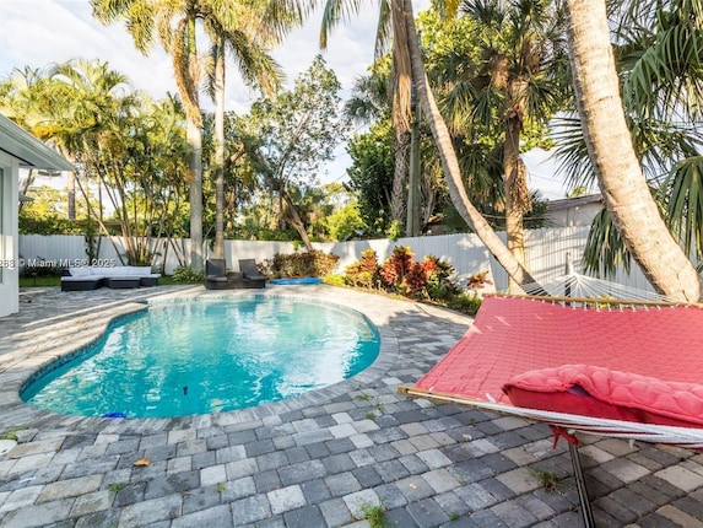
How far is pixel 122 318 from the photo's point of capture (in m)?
7.70

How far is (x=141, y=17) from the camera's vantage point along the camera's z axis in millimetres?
11998

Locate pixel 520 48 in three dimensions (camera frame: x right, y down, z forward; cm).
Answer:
(281, -357, 607)

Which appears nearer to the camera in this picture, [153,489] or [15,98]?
[153,489]

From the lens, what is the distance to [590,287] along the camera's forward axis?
429cm

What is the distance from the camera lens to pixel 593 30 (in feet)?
9.24

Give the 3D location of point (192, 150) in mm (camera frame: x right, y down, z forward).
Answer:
(-5913, -4211, 13570)

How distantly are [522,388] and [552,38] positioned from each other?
6.58 meters

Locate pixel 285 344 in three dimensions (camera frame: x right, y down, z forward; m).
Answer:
(-1.22, 1.48, 6.76)

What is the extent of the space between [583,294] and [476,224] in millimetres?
1485

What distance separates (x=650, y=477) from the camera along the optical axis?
7.54 ft

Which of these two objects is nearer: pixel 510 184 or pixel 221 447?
pixel 221 447

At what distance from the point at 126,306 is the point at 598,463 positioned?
354 inches

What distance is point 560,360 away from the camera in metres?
2.63

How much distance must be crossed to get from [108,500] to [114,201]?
49.7 ft

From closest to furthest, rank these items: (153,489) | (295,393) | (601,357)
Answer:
(153,489) < (601,357) < (295,393)

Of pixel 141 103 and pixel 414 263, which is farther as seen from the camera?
pixel 141 103

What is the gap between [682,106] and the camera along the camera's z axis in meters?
3.74

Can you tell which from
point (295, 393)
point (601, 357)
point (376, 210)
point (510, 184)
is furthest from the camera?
point (376, 210)

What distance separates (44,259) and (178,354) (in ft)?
43.2

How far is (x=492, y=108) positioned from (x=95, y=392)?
7264 mm

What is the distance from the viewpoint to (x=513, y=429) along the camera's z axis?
9.62 ft

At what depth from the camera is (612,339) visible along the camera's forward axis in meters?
2.80
